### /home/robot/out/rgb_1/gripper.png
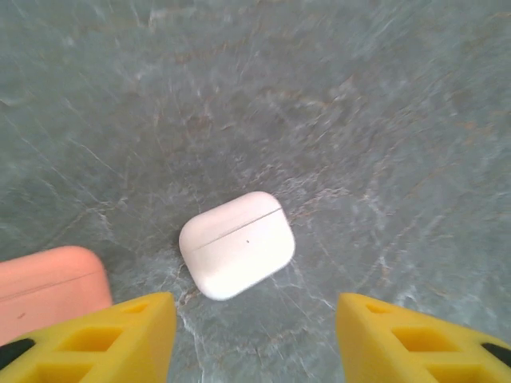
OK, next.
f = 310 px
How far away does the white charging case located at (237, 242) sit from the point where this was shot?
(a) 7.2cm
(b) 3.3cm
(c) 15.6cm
c

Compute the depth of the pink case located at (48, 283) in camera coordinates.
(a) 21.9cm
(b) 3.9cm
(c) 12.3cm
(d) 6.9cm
c

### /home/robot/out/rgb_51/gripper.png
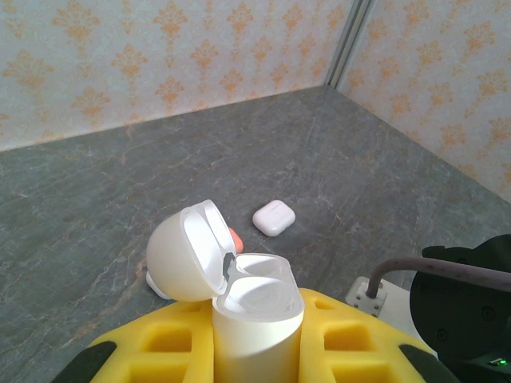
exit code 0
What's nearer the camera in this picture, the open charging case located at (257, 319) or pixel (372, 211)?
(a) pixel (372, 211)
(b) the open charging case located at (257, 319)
b

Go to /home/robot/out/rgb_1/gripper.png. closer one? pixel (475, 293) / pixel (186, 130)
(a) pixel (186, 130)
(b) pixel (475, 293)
a

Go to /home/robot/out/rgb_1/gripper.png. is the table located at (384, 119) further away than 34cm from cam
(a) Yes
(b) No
b

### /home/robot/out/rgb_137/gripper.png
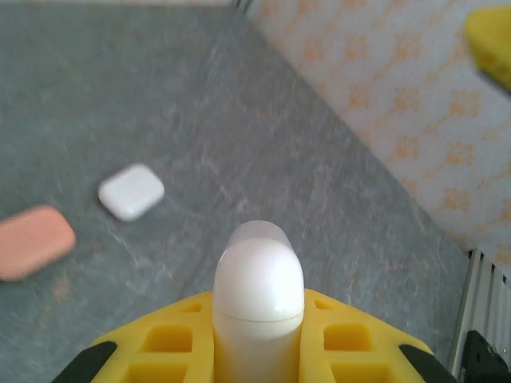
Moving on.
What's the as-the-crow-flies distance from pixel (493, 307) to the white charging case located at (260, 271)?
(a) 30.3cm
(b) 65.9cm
b

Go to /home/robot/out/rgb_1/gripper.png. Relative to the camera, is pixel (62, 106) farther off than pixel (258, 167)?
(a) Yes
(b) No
b

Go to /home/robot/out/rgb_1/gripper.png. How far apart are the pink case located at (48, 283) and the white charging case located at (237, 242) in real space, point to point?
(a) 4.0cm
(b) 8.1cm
b

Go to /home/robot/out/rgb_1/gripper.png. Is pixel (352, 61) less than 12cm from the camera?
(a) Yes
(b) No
b

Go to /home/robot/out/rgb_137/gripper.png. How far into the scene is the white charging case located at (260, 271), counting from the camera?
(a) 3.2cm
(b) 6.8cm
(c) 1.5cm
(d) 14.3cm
b

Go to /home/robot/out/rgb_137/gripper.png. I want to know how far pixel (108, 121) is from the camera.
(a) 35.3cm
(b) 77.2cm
a

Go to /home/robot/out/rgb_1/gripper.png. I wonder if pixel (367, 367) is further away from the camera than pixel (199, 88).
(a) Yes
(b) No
b

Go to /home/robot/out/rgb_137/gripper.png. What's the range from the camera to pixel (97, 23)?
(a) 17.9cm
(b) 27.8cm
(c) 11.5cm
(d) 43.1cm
d

